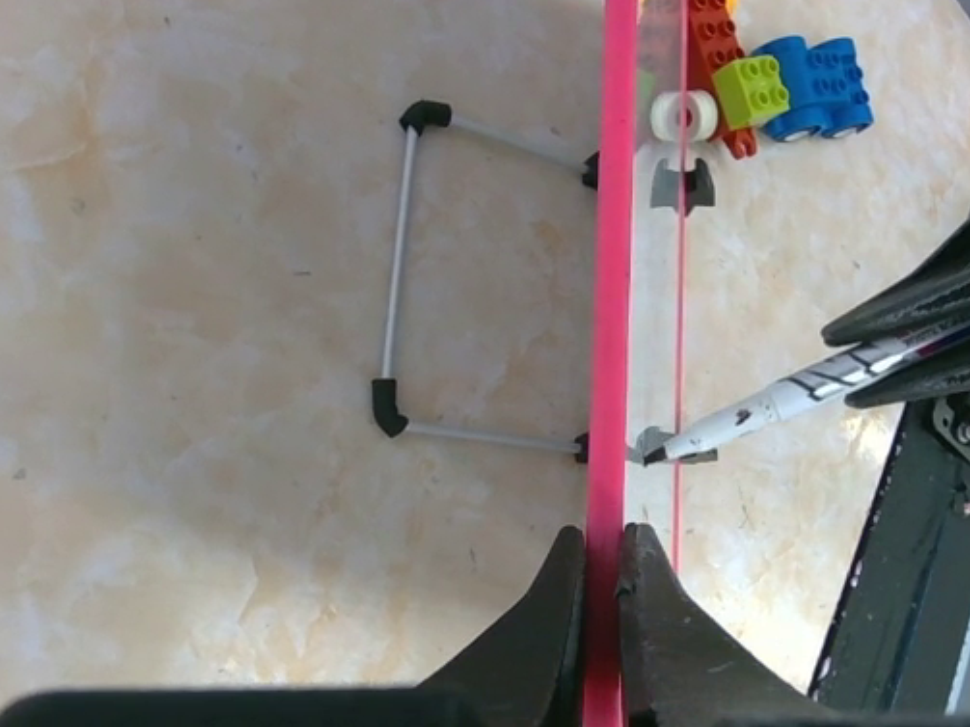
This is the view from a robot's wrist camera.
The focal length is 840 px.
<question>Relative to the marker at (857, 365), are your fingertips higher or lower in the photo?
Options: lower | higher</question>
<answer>lower</answer>
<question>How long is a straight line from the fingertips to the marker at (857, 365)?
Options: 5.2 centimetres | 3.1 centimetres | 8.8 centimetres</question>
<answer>8.8 centimetres</answer>
